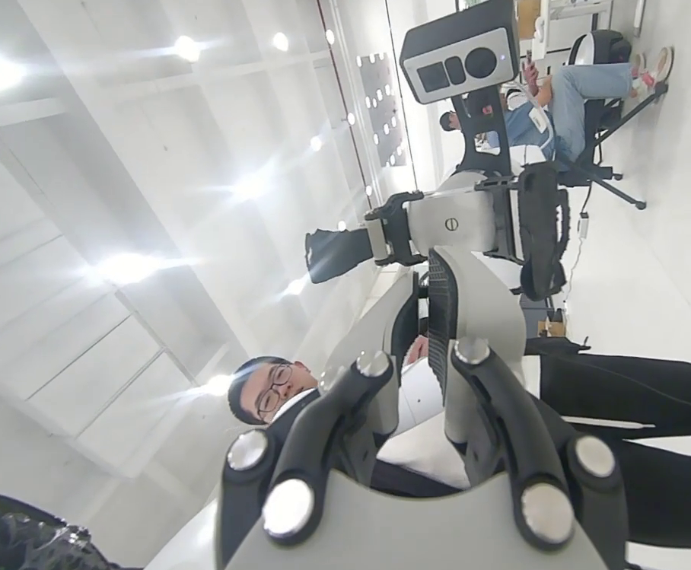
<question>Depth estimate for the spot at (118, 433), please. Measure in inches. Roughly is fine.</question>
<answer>Roughly 136 inches from the viewpoint.</answer>
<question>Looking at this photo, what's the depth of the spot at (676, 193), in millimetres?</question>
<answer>Estimated at 1455 millimetres.</answer>
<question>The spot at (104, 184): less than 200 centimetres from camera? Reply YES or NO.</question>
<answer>NO</answer>
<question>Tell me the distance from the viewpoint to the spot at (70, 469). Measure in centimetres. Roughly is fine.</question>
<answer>Somewhere near 319 centimetres.</answer>
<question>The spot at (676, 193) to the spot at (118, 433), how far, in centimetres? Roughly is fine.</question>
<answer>Somewhere around 446 centimetres.</answer>
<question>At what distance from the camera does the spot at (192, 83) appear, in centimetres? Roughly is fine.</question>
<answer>The depth is 375 centimetres.</answer>
